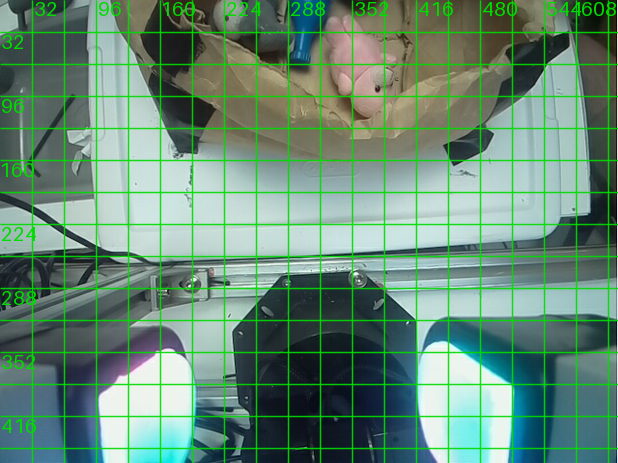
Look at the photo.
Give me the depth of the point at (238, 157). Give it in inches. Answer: 11.6 in
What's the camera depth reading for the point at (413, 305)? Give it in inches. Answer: 11.8 in
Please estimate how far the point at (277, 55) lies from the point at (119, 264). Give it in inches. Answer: 9.6 in
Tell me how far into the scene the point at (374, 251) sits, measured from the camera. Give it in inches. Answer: 11.5 in
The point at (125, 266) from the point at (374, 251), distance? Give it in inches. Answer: 9.3 in
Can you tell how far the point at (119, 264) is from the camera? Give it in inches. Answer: 11.9 in
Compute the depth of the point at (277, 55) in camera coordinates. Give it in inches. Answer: 10.7 in
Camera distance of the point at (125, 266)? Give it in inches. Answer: 11.9 in
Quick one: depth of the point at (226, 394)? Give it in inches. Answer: 11.7 in
